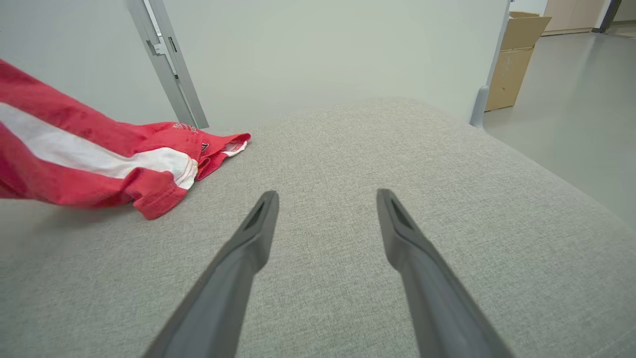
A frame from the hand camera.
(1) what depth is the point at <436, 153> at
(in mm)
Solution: 315 millimeters
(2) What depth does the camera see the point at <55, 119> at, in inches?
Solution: 9 inches
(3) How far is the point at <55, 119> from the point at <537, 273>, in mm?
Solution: 458 millimeters
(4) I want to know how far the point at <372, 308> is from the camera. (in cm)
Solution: 18 centimeters
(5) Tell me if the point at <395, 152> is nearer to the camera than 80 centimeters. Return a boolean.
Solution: true
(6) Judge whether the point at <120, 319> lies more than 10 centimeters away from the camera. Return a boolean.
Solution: true
